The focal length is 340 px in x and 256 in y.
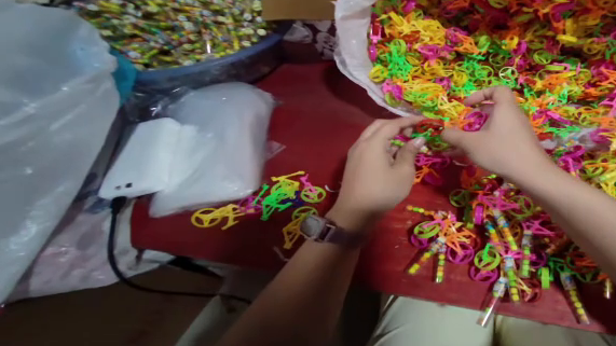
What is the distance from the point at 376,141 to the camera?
0.323 m

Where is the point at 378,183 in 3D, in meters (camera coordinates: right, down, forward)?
(0.062, 0.013, 0.313)

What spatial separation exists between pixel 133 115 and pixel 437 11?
51.2 cm

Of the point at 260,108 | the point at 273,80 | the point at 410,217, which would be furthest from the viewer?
the point at 273,80

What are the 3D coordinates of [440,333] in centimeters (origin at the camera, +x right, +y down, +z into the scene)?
(16.4, 27.1, 43.1)

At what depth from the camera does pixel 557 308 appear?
314mm

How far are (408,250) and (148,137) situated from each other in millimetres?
424

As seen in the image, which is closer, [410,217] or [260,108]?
[410,217]

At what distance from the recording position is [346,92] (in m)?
0.615

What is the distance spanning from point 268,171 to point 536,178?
1.224 feet

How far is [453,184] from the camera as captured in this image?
0.434 metres

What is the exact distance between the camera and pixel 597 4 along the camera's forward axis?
329mm

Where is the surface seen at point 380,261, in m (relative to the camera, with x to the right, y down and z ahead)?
(0.083, 0.136, 0.409)

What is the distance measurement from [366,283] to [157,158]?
1.175ft

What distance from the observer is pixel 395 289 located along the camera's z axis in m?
0.388

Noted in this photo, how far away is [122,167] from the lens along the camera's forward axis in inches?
22.48

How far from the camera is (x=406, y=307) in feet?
1.562

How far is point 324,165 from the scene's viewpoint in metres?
0.514

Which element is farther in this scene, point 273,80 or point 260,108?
point 273,80

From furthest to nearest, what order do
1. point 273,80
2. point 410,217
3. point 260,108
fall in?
1. point 273,80
2. point 260,108
3. point 410,217

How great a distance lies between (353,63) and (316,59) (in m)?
0.236

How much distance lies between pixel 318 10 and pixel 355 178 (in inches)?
14.98
